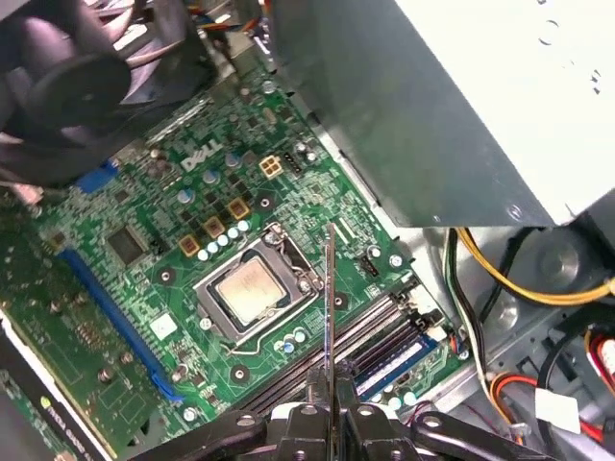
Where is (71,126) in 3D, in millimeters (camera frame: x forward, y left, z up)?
(141, 88, 41)

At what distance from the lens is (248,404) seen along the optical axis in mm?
231

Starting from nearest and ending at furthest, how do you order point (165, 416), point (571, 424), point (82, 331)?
1. point (571, 424)
2. point (82, 331)
3. point (165, 416)

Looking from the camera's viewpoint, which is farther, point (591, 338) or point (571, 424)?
point (591, 338)

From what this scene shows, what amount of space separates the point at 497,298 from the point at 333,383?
6.26 inches

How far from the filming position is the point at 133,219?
230 mm

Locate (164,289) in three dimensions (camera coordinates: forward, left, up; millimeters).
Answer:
(231, 86, -33)

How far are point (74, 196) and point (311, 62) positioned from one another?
0.16 metres

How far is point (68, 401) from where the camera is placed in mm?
159

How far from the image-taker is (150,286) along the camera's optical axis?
23.0 cm

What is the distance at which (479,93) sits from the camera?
93mm

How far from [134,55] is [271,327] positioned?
0.16 metres

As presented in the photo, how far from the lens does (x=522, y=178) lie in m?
0.09

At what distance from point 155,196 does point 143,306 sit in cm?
6.8

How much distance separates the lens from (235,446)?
0.09 m

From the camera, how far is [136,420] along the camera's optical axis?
18.3cm

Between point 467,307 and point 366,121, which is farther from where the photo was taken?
point 467,307
